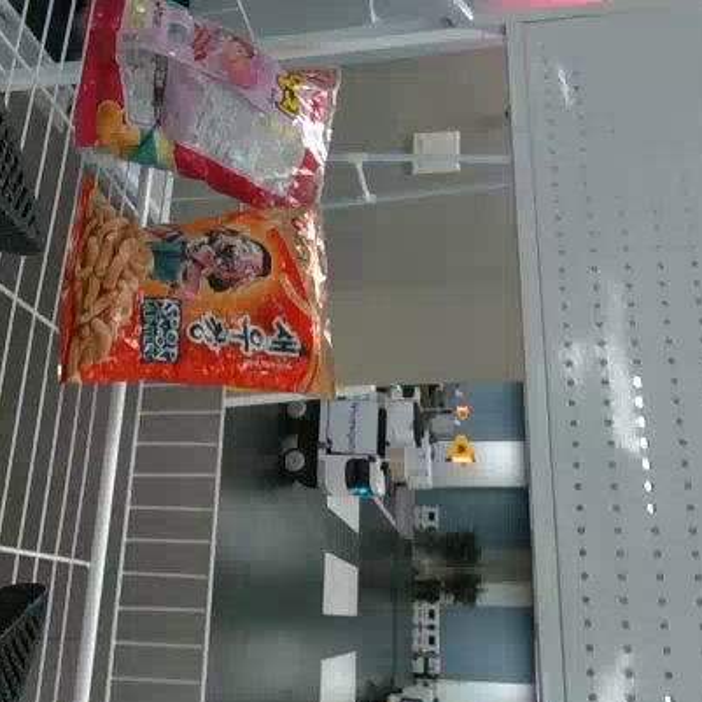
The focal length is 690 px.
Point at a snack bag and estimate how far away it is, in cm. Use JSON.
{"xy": [207, 301], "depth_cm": 54.3}
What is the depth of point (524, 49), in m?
0.62
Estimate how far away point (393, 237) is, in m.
1.73
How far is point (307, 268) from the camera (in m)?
0.57
